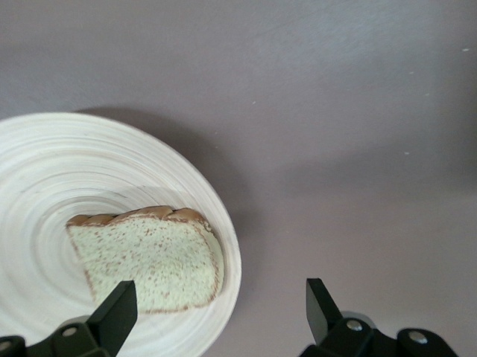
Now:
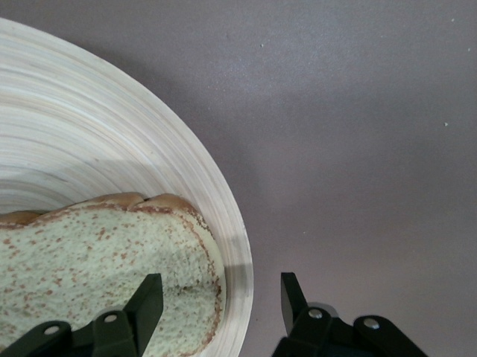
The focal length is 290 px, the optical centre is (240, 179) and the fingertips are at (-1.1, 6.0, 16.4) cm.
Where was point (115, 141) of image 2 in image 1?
[154, 176]
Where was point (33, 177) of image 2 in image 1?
[108, 195]
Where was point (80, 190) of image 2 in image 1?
[134, 202]
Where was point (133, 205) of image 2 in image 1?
[165, 216]
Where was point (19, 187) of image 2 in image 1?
[101, 200]
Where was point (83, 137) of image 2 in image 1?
[136, 174]
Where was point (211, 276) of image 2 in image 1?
[212, 261]
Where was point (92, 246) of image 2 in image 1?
[142, 239]
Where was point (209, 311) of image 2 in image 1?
[211, 282]
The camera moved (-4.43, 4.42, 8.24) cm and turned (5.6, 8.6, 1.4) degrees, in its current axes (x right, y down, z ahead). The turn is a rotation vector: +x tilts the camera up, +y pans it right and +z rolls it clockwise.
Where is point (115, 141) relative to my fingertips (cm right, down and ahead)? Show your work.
In image 1: (154, 176)
Lens distortion: small
With the camera's turn undone = (154, 176) rotated by (-5.6, -8.6, -1.4) degrees = (104, 208)
Parallax in y = 208 − 141 = 67 px
Pixels from centre = 208 − 179 = 29 px
Depth = (focal length × move down − pixels from centre × move ahead) / parallax = (290 × 4.42 − 29 × 8.24) / 67 = (1281.8 − 238.96) / 67 = 1042.84 / 67 = 15.6 cm
Right of the camera = (x − centre x) × depth / focal length = (115 − 240) × 15.6 / 290 = -6.7 cm
Down from the camera = (y − centre y) × depth / focal length = (141 − 179) × 15.6 / 290 = -2.0 cm
From the fingertips = (right, down, depth) − fingertips = (-6.7, -2.0, 15.6) − (-1.1, 6.0, 16.4) = (-5.6, -8.0, -0.8) cm
Between the fingers? no
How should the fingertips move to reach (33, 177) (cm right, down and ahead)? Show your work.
In image 1: (108, 195)
Lens distortion: small
With the camera's turn undone = (108, 195) rotated by (-5.6, -8.6, -1.4) degrees = (50, 231)
Parallax in y = 231 − 177 = 54 px
Pixels from centre = 231 − 179 = 52 px
Depth = (focal length × move down − pixels from centre × move ahead) / parallax = (290 × 4.42 − 52 × 8.24) / 54 = (1281.8 − 428.48) / 54 = 853.32 / 54 = 15.8 cm
Right of the camera ≈ -11.5 cm
Down from the camera ≈ -0.1 cm
From the fingertips = (right, down, depth) − fingertips = (-11.5, -0.1, 15.8) − (-1.1, 6.0, 16.4) = (-10.4, -6.1, -0.6) cm
Between the fingers? no
